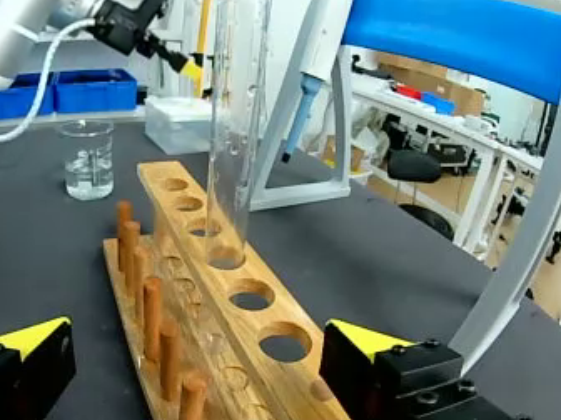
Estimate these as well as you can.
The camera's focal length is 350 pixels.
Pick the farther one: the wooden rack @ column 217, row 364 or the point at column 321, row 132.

The point at column 321, row 132 is further.

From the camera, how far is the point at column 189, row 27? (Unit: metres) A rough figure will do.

Somewhere near 1.61 m.

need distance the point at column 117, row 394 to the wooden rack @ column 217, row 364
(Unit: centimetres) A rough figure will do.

My estimate is 6 cm.

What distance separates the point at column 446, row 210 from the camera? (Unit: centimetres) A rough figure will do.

It's roughly 217 cm from the lens.

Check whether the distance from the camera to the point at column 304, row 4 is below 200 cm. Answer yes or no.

No.

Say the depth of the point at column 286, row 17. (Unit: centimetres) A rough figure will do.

Roughly 249 cm.

